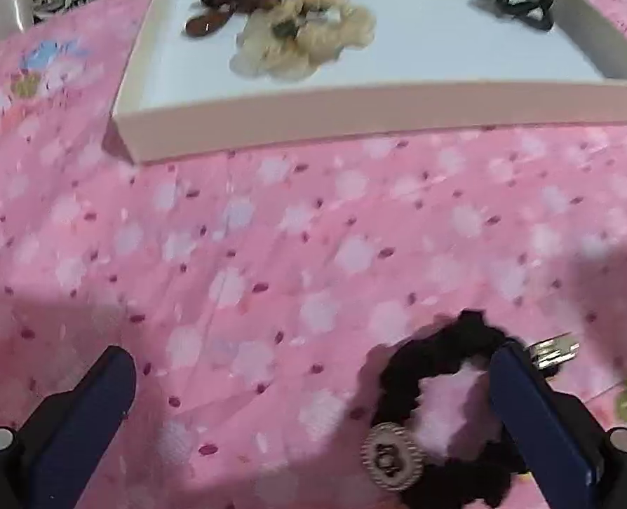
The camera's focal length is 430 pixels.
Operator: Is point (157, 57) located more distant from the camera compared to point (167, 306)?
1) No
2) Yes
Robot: 2
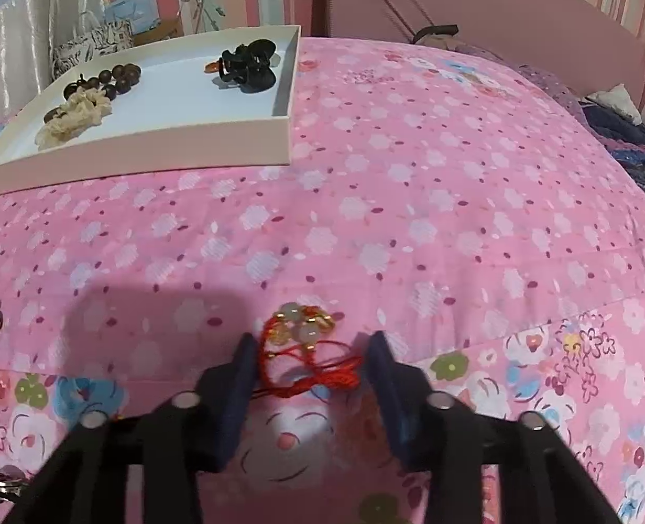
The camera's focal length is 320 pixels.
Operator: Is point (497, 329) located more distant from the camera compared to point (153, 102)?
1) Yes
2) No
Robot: 2
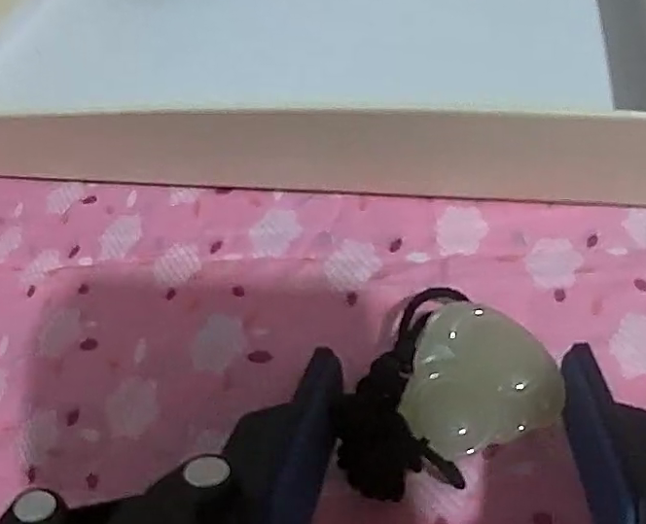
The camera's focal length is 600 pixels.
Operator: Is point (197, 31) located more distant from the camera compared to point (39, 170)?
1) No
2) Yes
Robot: 2
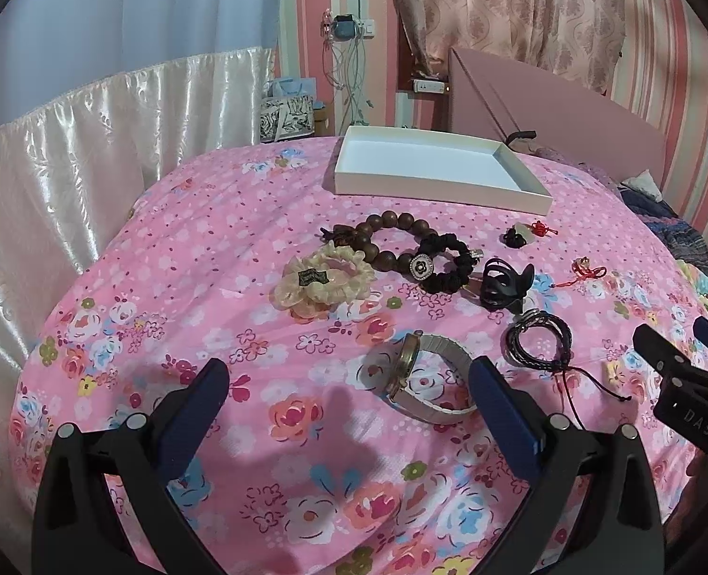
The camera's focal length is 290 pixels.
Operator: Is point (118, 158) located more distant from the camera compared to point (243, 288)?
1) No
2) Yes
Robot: 2
